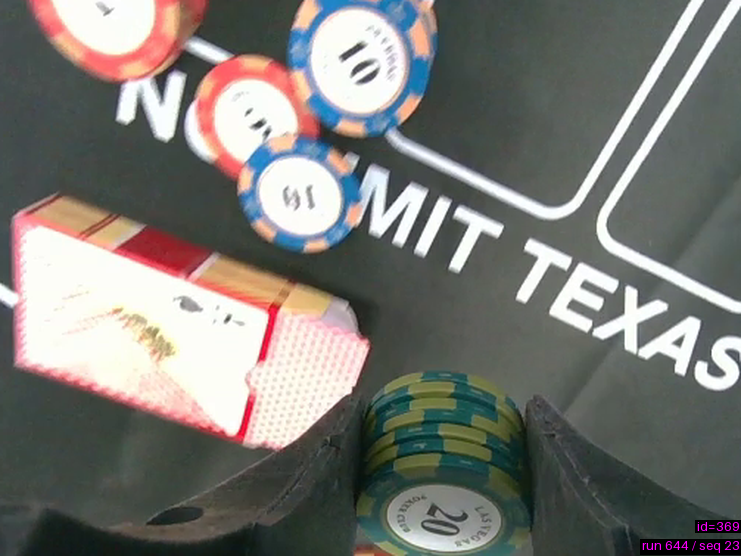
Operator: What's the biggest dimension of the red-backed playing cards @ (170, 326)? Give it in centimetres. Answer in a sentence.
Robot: The longest side of the red-backed playing cards @ (170, 326) is approximately 12cm.
